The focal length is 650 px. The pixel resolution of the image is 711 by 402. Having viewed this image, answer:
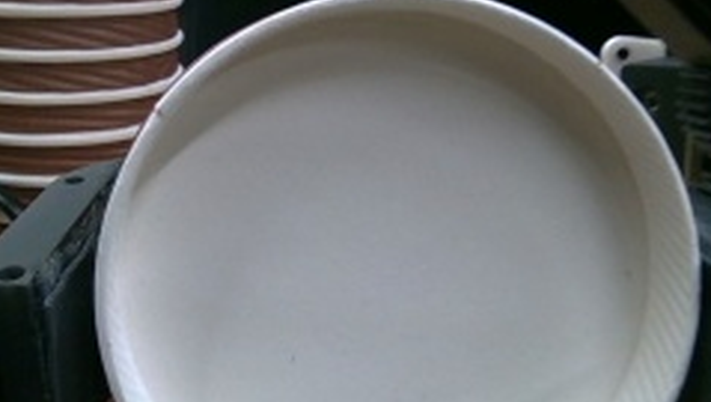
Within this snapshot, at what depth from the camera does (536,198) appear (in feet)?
0.290

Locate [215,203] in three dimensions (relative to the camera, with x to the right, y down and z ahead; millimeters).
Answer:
(-19, 0, 86)

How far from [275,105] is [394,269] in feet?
0.089

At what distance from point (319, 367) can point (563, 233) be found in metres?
0.037

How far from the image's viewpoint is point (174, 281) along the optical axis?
0.085 metres

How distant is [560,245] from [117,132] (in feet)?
0.539

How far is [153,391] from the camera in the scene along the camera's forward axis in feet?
0.265

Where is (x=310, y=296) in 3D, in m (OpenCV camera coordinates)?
(-0.006, 0.013, 0.088)

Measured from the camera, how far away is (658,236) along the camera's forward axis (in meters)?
0.084

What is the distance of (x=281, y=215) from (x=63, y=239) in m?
0.028

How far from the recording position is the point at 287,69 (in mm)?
85

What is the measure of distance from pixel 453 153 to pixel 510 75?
12 millimetres

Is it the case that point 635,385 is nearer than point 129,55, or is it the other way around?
point 635,385

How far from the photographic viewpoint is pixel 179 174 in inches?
3.33

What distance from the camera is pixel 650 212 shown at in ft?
0.277

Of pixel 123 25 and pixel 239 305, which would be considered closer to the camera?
pixel 239 305

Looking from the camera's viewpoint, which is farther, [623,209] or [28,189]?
[28,189]

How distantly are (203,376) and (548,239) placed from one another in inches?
1.94

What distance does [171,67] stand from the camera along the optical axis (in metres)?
0.226

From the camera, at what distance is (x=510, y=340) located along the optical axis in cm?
8.7

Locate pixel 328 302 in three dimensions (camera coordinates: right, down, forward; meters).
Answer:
(-0.004, 0.014, 0.088)
